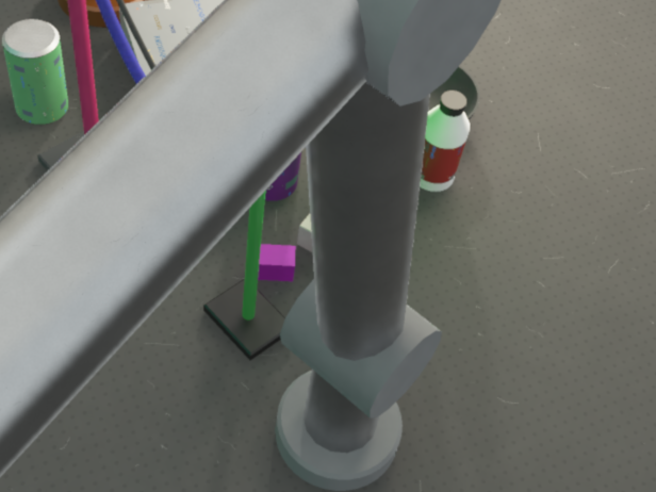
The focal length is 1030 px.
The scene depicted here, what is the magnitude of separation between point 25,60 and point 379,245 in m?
0.670

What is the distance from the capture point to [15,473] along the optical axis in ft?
3.322

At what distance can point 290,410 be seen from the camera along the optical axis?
3.437ft

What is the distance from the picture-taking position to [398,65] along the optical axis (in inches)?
18.94

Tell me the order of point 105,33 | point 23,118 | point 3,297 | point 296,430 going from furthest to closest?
1. point 105,33
2. point 23,118
3. point 296,430
4. point 3,297

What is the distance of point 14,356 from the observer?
396 mm

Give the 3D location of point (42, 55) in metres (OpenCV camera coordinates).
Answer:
(-0.336, -0.223, 1.196)

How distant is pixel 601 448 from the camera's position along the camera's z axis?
1.099 m

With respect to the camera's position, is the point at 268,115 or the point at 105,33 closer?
the point at 268,115

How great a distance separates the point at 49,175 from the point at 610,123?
1093 millimetres

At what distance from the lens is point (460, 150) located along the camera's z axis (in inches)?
48.90

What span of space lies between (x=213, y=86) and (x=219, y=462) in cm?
67.1

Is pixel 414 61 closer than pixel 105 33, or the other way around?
pixel 414 61

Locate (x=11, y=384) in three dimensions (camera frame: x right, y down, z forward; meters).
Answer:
(-0.124, 0.054, 0.397)

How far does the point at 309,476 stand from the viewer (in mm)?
1025

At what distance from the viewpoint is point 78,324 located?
1.345ft

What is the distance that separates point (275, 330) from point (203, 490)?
0.195 metres
